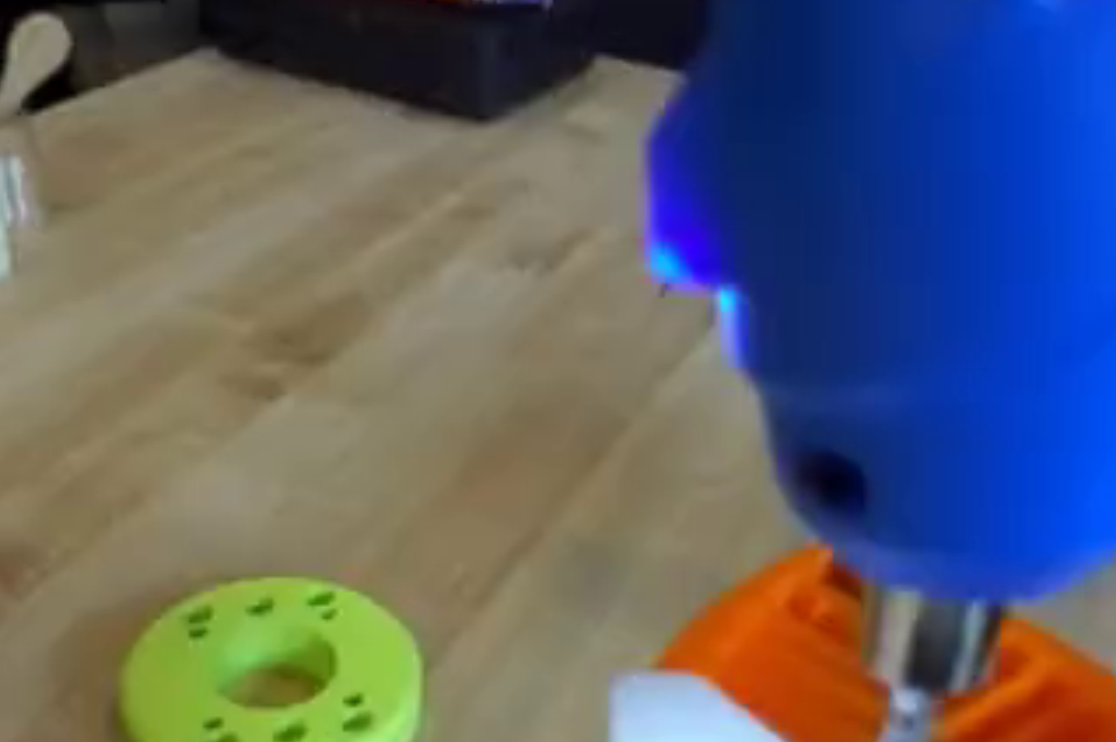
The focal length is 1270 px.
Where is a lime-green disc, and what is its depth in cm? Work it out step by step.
Pixel: (267, 684)
Opposite edges: (120, 696), (421, 696)
Size in the image = 421 − 120 = 301 px
Physical size ≈ 9.0 cm
Distance from the camera = focal length × physical size ÷ size in the image = 1270 × 9.0 ÷ 301 = 38.0 cm
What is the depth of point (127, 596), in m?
0.451
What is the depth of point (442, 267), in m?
0.687
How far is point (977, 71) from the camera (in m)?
0.072
